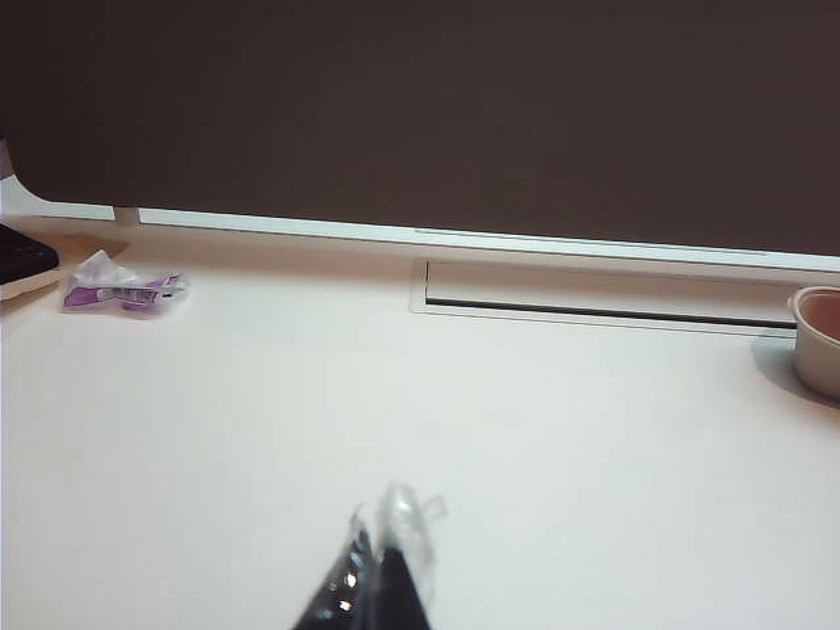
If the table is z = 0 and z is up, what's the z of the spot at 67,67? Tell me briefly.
Its height is 15.8 cm.
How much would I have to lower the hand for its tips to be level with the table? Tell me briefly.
I'd estimate 15.9 cm.
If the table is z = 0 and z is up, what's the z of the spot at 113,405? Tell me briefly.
It's 0.0 cm up.
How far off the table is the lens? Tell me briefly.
It's 23.8 cm up.
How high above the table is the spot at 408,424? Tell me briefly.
It's 0.0 cm up.
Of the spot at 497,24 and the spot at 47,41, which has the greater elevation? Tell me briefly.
The spot at 497,24 is higher.
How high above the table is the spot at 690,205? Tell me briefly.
It's 6.6 cm up.
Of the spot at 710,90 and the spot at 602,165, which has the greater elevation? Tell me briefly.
It's the spot at 710,90.
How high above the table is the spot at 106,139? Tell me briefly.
It's 9.2 cm up.
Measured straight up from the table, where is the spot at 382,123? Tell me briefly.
Its height is 12.7 cm.
